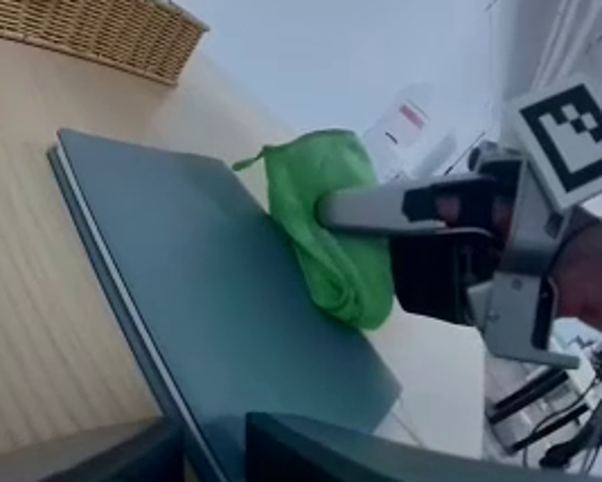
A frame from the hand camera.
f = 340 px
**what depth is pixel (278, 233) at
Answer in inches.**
10.2 in.

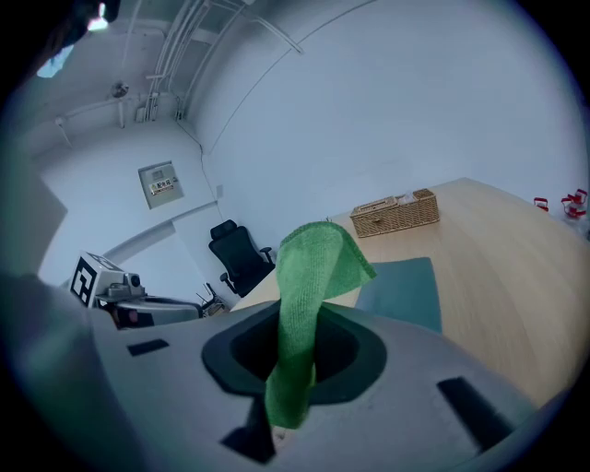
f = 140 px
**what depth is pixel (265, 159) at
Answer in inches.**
48.0 in.

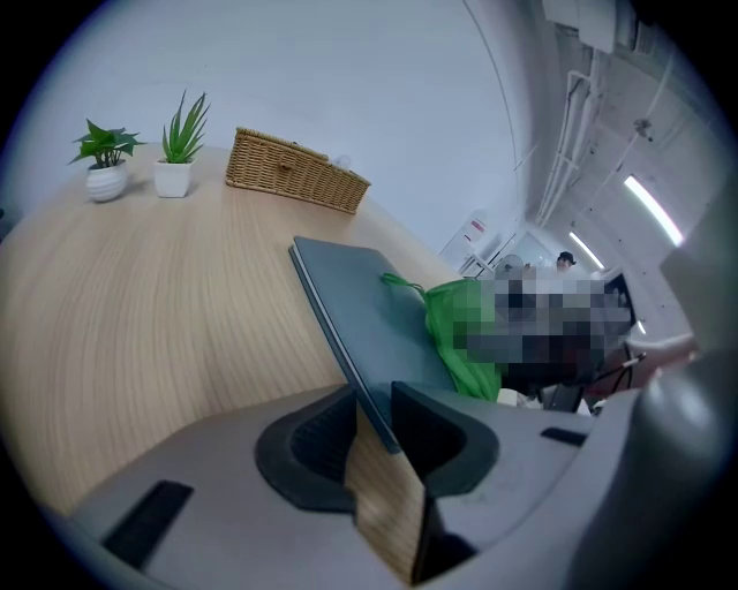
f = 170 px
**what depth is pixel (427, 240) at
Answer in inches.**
67.5 in.

